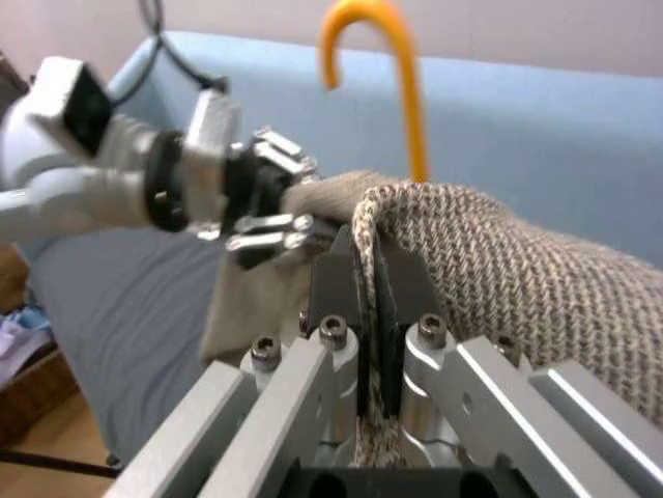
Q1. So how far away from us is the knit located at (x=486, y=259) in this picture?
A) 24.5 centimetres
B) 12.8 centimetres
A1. B

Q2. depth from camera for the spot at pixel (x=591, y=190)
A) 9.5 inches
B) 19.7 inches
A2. B

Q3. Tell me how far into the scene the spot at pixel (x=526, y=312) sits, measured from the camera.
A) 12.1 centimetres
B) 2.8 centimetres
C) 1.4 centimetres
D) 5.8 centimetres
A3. A

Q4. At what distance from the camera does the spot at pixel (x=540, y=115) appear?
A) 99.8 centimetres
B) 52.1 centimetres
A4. B

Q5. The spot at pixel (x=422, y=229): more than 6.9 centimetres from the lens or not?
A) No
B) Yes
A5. B

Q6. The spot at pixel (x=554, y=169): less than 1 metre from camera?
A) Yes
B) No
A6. A

